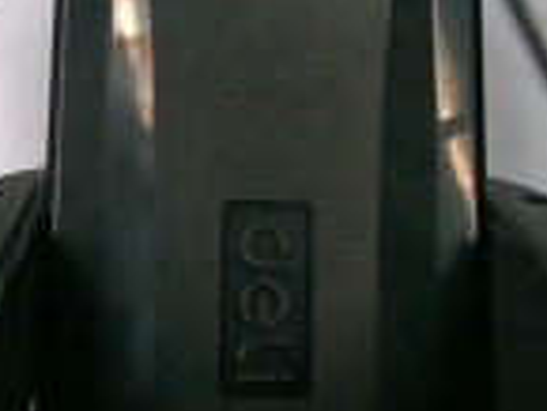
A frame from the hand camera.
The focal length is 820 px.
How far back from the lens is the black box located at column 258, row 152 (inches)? The depth is 3.2 in.
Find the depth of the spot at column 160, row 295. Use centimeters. Estimated at 7.9 cm.
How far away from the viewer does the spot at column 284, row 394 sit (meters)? It's about 0.079 m away.
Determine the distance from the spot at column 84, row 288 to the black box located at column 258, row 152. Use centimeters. Roughly 2.2 cm in a straight line.
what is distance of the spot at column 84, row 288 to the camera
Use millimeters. Roughly 79 mm.
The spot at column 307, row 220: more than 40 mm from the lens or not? yes
